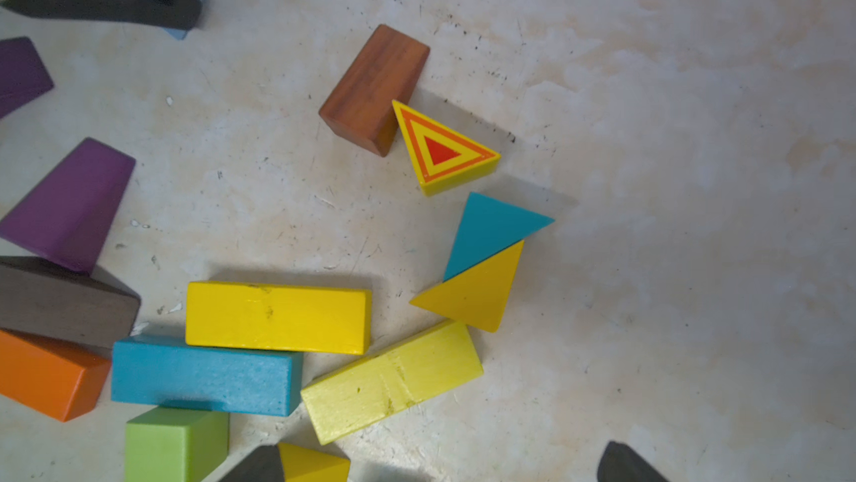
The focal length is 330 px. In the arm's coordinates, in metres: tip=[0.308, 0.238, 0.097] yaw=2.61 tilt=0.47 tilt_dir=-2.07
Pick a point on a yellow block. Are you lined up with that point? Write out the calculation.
Yellow block: pixel (425, 365)
Where the gripper would land: (448, 372)
Error right in the picture ≈ -0.011 m
Error up in the picture ≈ 0.003 m
Picture right, in the arm's axes = (cos(yaw), sin(yaw)) = (cos(2.61), sin(2.61)) = (-0.862, 0.507)
Picture up, in the arm's axes = (-sin(yaw), cos(yaw)) = (-0.507, -0.862)
Move = error right × picture right + error up × picture up = -0.011 × (-0.862, 0.507) + 0.003 × (-0.507, -0.862) = (0.008, -0.008) m
New position = tip + move = (0.308, 0.238) + (0.008, -0.008) = (0.316, 0.230) m
Length of the move = √(0.008² + (-0.008)²) = 0.011 m
Lined up (within 0.02 m)? 0.011 < 0.02, so yes
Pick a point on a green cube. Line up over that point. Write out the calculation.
Green cube: pixel (176, 440)
Where the gripper would land: (448, 372)
Error right in the picture ≈ -0.124 m
Error up in the picture ≈ -0.026 m
Picture right, in the arm's axes = (cos(yaw), sin(yaw)) = (cos(2.61), sin(2.61)) = (-0.862, 0.507)
Picture up, in the arm's axes = (-sin(yaw), cos(yaw)) = (-0.507, -0.862)
Move = error right × picture right + error up × picture up = -0.124 × (-0.862, 0.507) + (-0.026) × (-0.507, -0.862) = (0.120, -0.040) m
New position = tip + move = (0.308, 0.238) + (0.120, -0.040) = (0.428, 0.198) m
Length of the move = √(0.120² + (-0.040)²) = 0.126 m
Lined up before the move (within 0.02 m)? 0.126 ≥ 0.02, so no
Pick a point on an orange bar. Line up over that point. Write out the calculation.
Orange bar: pixel (49, 378)
Where the gripper would land: (448, 372)
Error right in the picture ≈ -0.200 m
Error up in the picture ≈ -0.005 m
Picture right, in the arm's axes = (cos(yaw), sin(yaw)) = (cos(2.61), sin(2.61)) = (-0.862, 0.507)
Picture up, in the arm's axes = (-sin(yaw), cos(yaw)) = (-0.507, -0.862)
Move = error right × picture right + error up × picture up = -0.200 × (-0.862, 0.507) + (-0.005) × (-0.507, -0.862) = (0.175, -0.097) m
New position = tip + move = (0.308, 0.238) + (0.175, -0.097) = (0.483, 0.141) m
Length of the move = √(0.175² + (-0.097)²) = 0.200 m
Lined up before the move (within 0.02 m)? 0.200 ≥ 0.02, so no
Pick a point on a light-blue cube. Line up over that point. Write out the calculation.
Light-blue cube: pixel (166, 372)
Where the gripper would land: (448, 372)
Error right in the picture ≈ -0.142 m
Error up in the picture ≈ -0.002 m
Picture right, in the arm's axes = (cos(yaw), sin(yaw)) = (cos(2.61), sin(2.61)) = (-0.862, 0.507)
Picture up, in the arm's axes = (-sin(yaw), cos(yaw)) = (-0.507, -0.862)
Move = error right × picture right + error up × picture up = -0.142 × (-0.862, 0.507) + (-0.002) × (-0.507, -0.862) = (0.123, -0.070) m
New position = tip + move = (0.308, 0.238) + (0.123, -0.070) = (0.431, 0.168) m
Length of the move = √(0.123² + (-0.070)²) = 0.142 m
Lined up before the move (within 0.02 m)? 0.142 ≥ 0.02, so no
